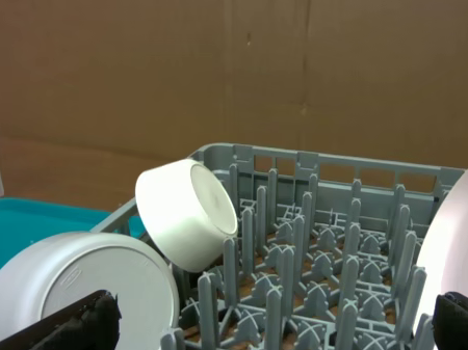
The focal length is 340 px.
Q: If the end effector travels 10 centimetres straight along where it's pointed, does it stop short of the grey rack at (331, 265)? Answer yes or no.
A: yes
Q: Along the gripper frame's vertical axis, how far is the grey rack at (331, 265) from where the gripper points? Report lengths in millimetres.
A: down by 167 millimetres
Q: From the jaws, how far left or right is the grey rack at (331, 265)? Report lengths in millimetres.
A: right by 61 millimetres
